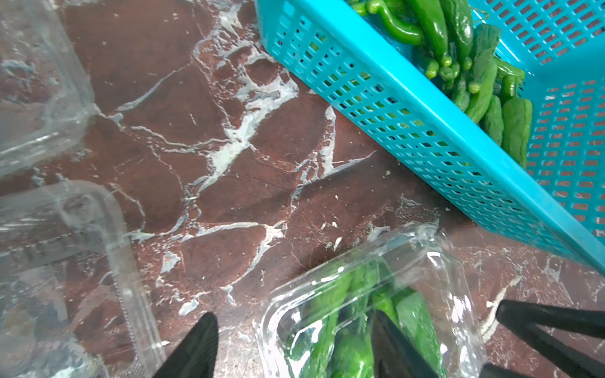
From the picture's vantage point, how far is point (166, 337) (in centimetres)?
16.7

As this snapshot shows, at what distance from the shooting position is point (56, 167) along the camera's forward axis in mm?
151

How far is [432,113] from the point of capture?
5.15 inches

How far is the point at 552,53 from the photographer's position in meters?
0.27

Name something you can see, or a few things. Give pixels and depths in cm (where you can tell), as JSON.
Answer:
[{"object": "teal perforated plastic basket", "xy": [394, 82], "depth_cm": 12.4}, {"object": "empty clear clamshell", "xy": [49, 251]}]

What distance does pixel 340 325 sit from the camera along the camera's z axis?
0.19 metres

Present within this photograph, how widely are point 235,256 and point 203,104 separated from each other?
0.354 ft

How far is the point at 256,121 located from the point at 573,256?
250mm

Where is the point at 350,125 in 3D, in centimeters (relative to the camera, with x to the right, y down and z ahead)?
(4.2, -5.3, 22.4)

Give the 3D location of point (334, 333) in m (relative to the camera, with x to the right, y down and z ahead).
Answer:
(0.023, 0.099, 0.191)

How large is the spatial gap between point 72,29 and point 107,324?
0.18 m

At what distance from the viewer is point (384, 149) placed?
234 mm

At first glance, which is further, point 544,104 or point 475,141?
point 544,104

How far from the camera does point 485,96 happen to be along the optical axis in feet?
0.75

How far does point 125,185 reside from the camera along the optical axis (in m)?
0.16

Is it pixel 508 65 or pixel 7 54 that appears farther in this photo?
pixel 508 65

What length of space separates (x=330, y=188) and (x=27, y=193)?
0.657 ft

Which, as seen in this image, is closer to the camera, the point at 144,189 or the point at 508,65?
the point at 144,189
